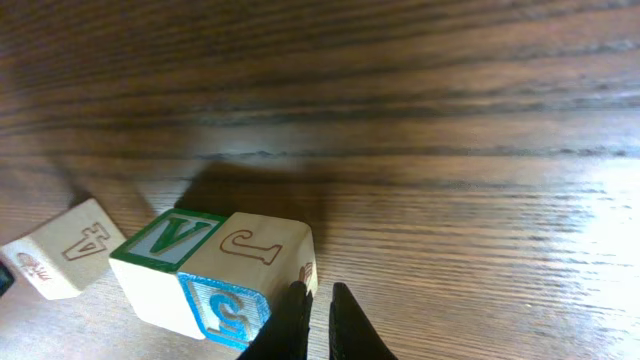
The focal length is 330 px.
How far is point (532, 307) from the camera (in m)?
0.090
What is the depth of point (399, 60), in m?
0.072
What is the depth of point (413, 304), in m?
0.106
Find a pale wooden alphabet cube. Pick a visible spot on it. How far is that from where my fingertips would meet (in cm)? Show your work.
Where the fingertips would meet: pixel (316, 298), depth ≈ 9.5 cm
Pale wooden alphabet cube: pixel (58, 255), depth ≈ 12.7 cm
Ahead = object depth − fingertip depth = 12.7 − 9.5 = 3.2 cm
Right of the fingertips ≈ -10.2 cm
Down from the fingertips ≈ -0.5 cm
Total distance = √(ahead² + right² + down²) = √(3.2² + (-10.2)² + (-0.5)²) = 10.7 cm
